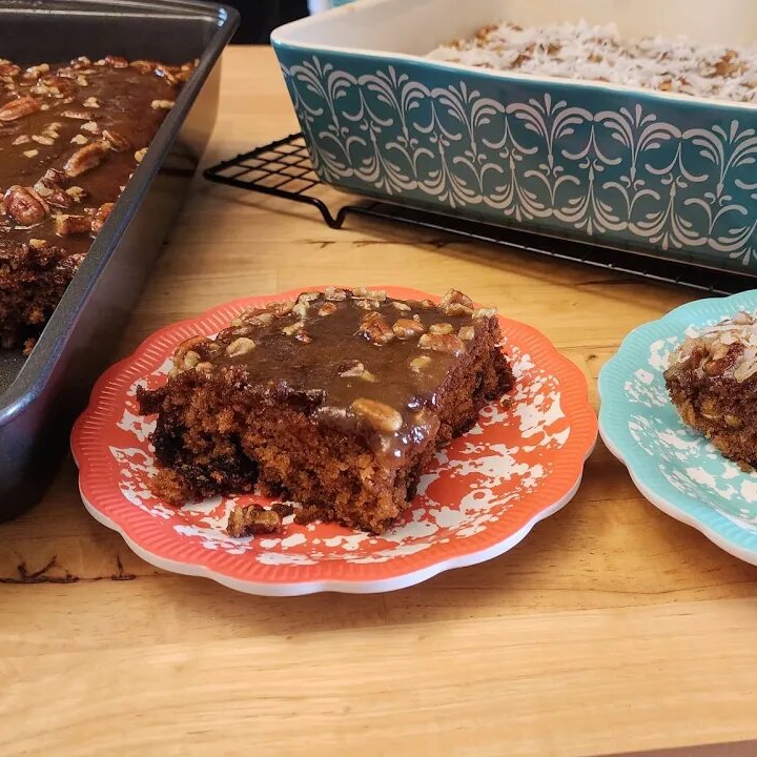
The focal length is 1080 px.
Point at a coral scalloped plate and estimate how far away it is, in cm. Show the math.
Location: (326, 552)
Edges: (84, 492), (580, 468)
Size in pixels = √((580 − 84)² + (492 − 468)²) = 497 px
Actual size ≈ 15.5 cm
Depth = focal length × actual size / size in pixels = 1080 × 15.5 / 497 = 33.7 cm
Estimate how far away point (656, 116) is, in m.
0.406
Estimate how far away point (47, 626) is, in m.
0.307
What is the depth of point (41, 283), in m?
0.399
